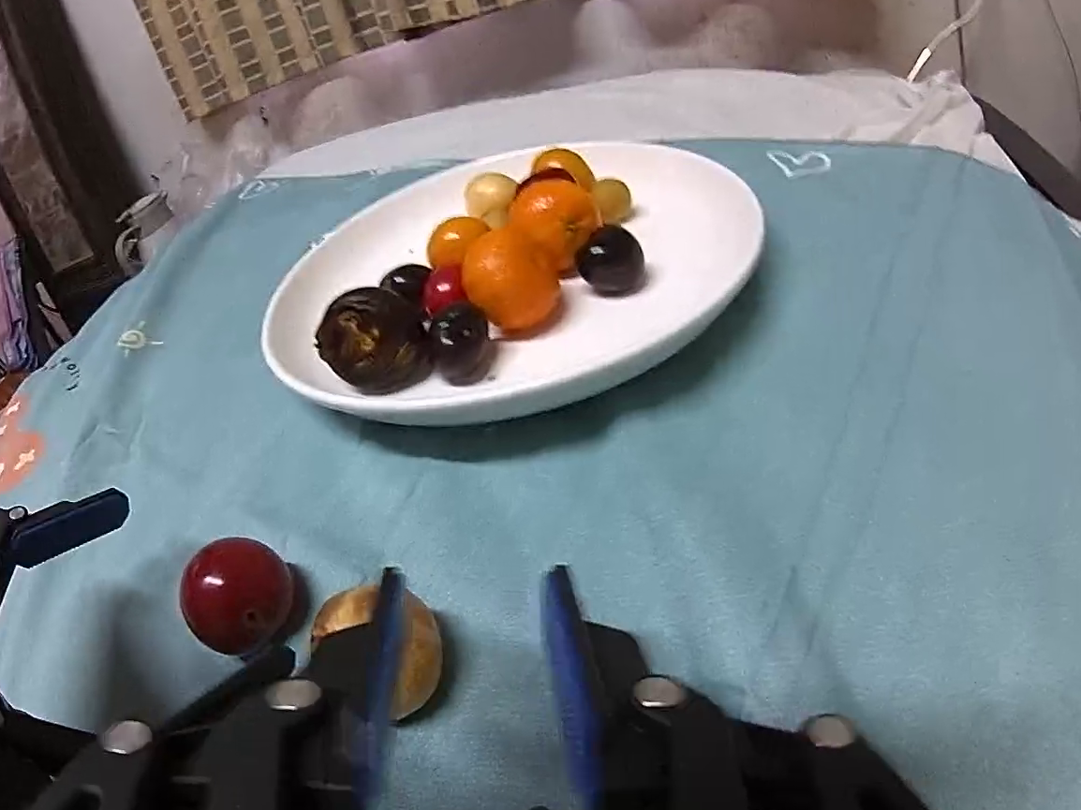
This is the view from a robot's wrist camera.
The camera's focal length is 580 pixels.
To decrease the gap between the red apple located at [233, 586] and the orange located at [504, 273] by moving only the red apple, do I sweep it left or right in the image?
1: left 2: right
2

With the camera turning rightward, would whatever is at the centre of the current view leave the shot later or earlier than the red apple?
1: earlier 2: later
2

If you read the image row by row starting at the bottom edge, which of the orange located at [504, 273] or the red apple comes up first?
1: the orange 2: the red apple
2

